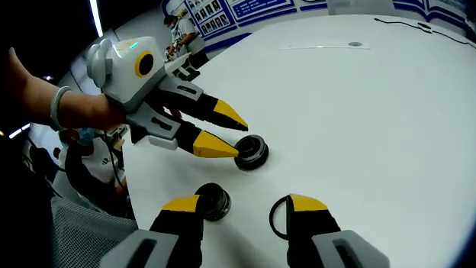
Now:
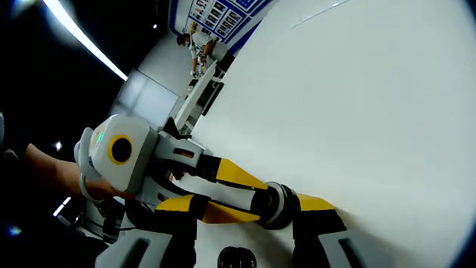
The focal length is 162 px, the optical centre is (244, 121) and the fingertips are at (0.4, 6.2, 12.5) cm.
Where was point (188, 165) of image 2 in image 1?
[190, 98]
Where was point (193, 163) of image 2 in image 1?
[195, 97]
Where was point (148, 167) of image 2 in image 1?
[149, 94]
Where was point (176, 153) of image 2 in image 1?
[179, 89]
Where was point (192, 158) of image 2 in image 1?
[194, 94]
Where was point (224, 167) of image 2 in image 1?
[220, 105]
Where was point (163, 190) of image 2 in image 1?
[159, 116]
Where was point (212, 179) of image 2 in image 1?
[203, 117]
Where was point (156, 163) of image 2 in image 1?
[158, 93]
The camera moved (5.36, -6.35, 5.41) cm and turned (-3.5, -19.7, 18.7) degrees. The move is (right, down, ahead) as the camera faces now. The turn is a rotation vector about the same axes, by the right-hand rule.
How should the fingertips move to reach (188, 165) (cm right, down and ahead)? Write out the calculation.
Match in image 1: (190, 98)
Lens distortion: small
Without the rotation = (190, 98) rotated by (3.5, 19.7, -18.7) degrees = (241, 98)
Disparity in y = 98 - 165 = -67 px
Pixels from centre = 98 - 121 = -23 px
Depth = (focal length * move down - pixels from centre * move ahead) / disparity = (162 * (-6.35) - (-23) * 5.41) / (-67) = (-1028.7 - (-124.43)) / (-67) = -904.27 / (-67) = 13.5 cm
Right of the camera: about -5.0 cm
Down from the camera: about 3.9 cm
From the fingertips = (right, down, depth) - fingertips = (-5.0, 3.9, 13.5) - (0.4, 6.2, 12.5) = (-5.4, -2.3, 1.0) cm
Between the fingers? no
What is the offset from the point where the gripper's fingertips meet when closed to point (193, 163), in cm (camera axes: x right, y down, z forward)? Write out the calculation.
Match in image 1: (195, 97)
Lens distortion: small
Without the rotation = (195, 97) rotated by (3.5, 19.7, -18.7) degrees = (245, 96)
Disparity in y = 96 - 163 = -67 px
Pixels from centre = 96 - 121 = -25 px
Depth = (focal length * move down - pixels from centre * move ahead) / disparity = (162 * (-6.35) - (-25) * 5.41) / (-67) = (-1028.7 - (-135.25)) / (-67) = -893.45 / (-67) = 13.3 cm
Right of the camera: about -4.5 cm
Down from the camera: about 3.7 cm
From the fingertips = (right, down, depth) - fingertips = (-4.5, 3.7, 13.3) - (0.4, 6.2, 12.5) = (-4.9, -2.5, 0.8) cm
Between the fingers? no
